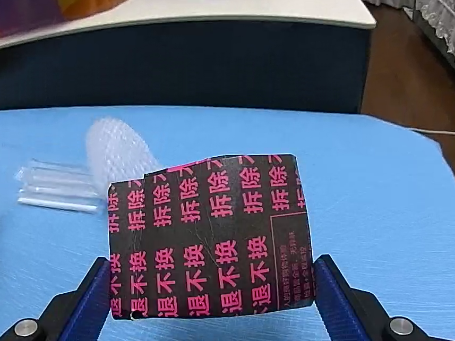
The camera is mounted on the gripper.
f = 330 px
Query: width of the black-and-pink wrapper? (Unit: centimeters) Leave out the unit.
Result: 7.2
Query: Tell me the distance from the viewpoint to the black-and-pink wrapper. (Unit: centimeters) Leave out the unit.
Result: 10.5
